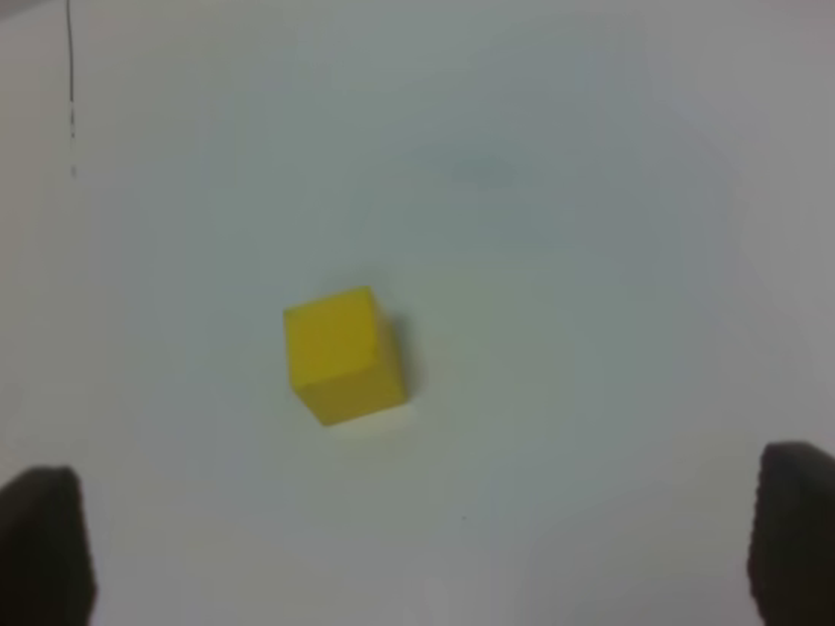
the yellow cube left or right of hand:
left
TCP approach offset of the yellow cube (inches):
10
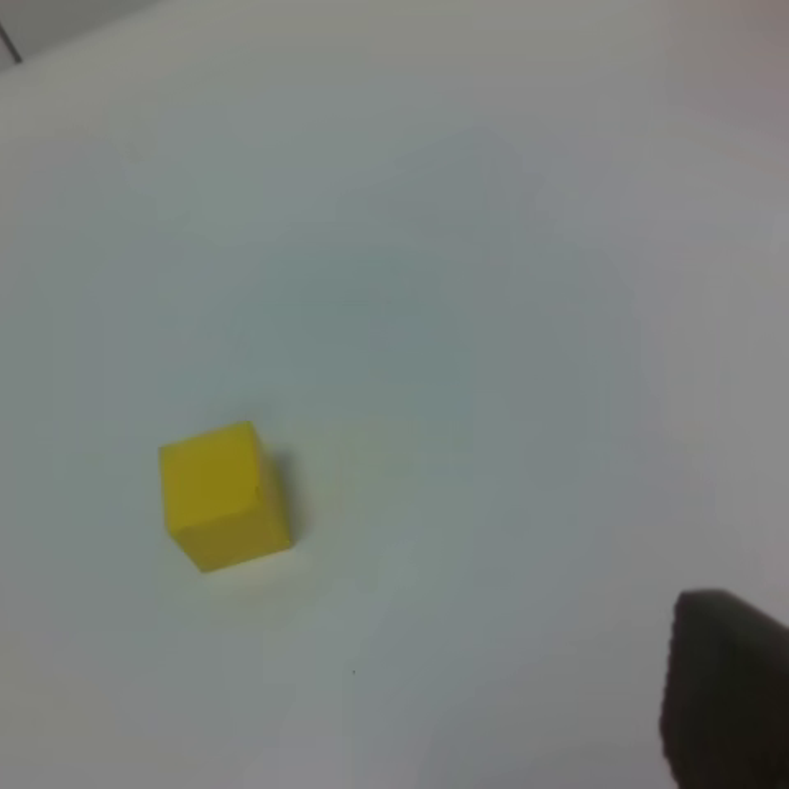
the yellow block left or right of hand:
left
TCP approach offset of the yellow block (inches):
10
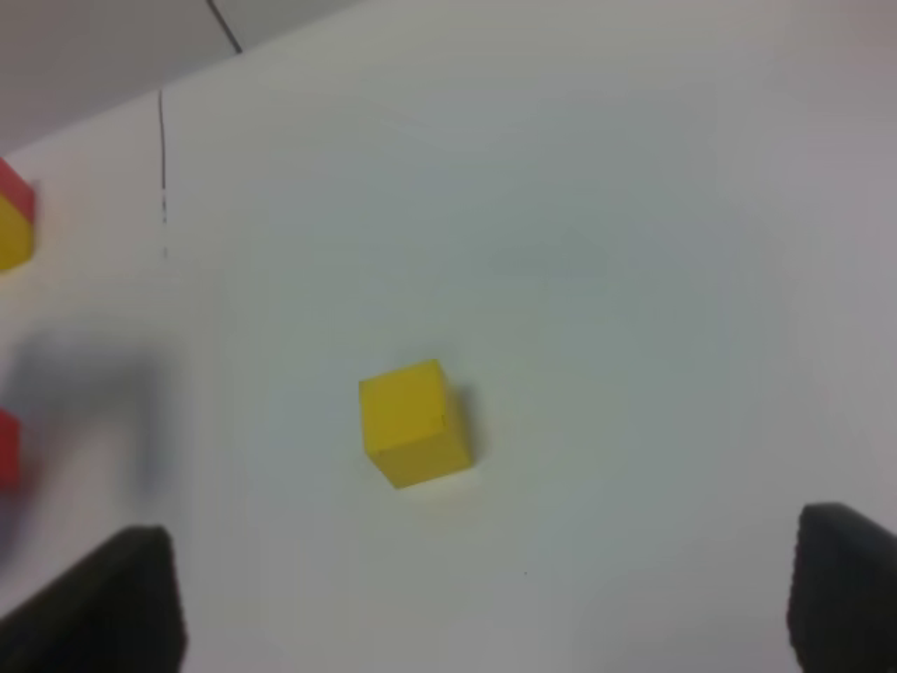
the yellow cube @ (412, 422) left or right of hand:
left
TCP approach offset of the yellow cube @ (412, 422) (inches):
10
